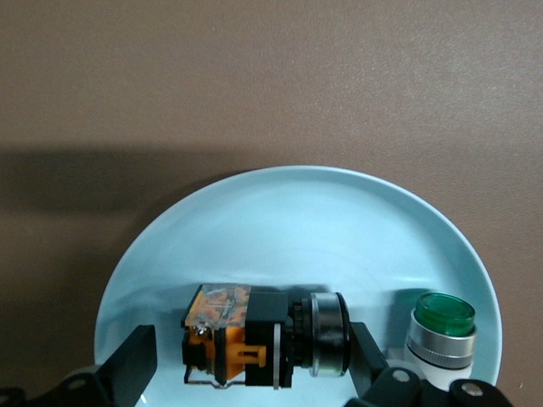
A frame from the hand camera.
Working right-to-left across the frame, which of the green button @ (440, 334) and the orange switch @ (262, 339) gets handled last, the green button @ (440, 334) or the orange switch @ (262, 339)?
the orange switch

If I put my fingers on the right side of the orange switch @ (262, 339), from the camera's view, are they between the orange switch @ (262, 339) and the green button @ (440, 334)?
yes

